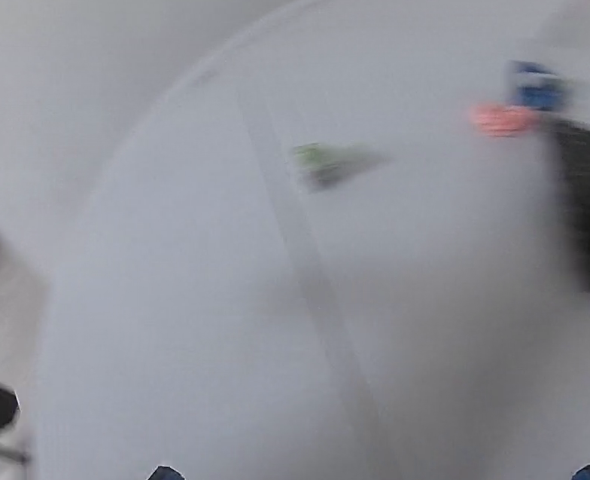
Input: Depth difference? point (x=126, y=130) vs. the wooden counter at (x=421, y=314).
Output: I can't tell, because I don't see any wooden counter.
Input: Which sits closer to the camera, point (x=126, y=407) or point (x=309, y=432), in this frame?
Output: point (x=309, y=432)
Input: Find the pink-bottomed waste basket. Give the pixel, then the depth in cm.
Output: I can't tell, because I don't see any pink-bottomed waste basket.
